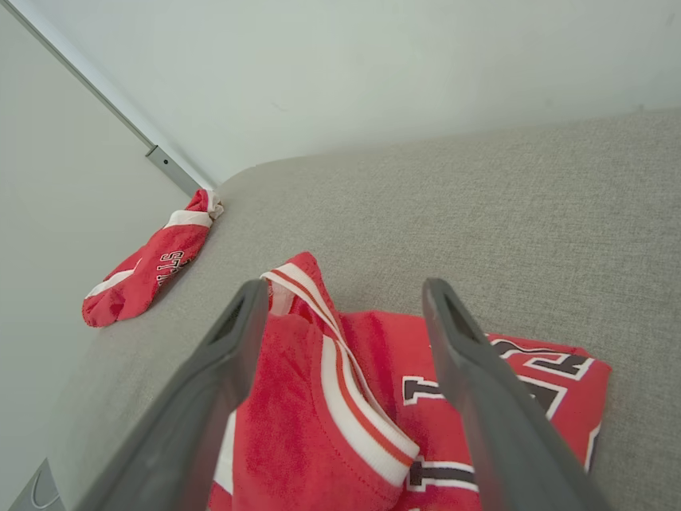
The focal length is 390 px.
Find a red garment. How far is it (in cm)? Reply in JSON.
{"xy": [119, 300], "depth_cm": 47.8}
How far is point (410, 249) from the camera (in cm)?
28.2
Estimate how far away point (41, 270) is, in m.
0.88
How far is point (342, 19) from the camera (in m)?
0.49
